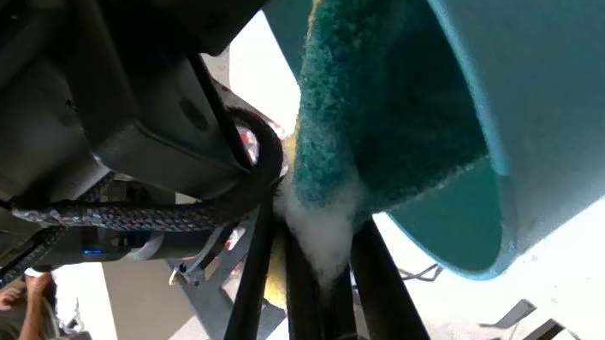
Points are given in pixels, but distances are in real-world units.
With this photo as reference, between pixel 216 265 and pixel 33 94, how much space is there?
0.430 meters

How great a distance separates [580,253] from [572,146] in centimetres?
17.7

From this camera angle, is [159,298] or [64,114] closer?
[64,114]

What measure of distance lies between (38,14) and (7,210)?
0.063 m

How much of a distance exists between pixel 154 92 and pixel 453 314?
1.192 metres

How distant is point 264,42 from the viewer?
392mm

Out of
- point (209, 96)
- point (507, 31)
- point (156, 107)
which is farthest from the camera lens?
point (209, 96)

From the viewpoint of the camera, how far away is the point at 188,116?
0.145 metres

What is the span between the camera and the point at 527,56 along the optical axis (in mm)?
84

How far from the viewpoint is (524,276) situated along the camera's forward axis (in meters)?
0.276

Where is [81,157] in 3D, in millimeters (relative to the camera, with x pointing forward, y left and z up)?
(160, 66, 4)

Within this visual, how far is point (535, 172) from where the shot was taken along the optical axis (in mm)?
92

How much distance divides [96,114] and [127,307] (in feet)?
4.893

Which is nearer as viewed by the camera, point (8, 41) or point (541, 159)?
point (541, 159)

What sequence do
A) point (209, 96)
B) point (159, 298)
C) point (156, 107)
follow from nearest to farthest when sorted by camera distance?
point (156, 107), point (209, 96), point (159, 298)

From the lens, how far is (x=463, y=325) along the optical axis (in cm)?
119.7

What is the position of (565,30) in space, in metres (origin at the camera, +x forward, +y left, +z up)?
(0.085, -0.038, 0.020)

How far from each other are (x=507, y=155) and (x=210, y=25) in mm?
96

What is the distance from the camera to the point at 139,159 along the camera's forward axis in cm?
13.0

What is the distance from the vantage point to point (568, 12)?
0.085 metres

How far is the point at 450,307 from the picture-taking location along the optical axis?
1.217 meters

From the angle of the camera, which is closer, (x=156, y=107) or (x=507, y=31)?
(x=507, y=31)

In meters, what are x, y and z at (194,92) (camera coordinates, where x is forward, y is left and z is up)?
(0.156, 0.031, 0.022)
